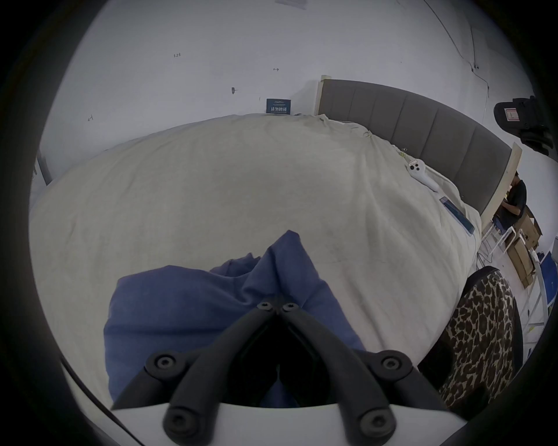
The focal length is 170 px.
What is the distance between the spot at (368,131) and the bunched blue shirt @ (187,301), measured point to point? Use m.
Roughly 0.869 m.
Which object has the greater depth, the bunched blue shirt @ (187,301) or the spot at (238,111)?
The spot at (238,111).
Depth-wise, how much farther is the spot at (368,131) than the spot at (153,284)? Use m.
Roughly 0.519 m.
what depth is the spot at (345,310) at
Use m.
Roughly 0.141 m.
From where this photo was taken, how far away is the spot at (238,241)? Use m.
Roughly 0.192 m.
How long would a straight line from the spot at (238,111) to the spot at (238,241) be? Use m.
Roughly 1.023 m.
From where this photo was taken, how far away is the spot at (375,188)? Use m.
Roughly 0.310 m.
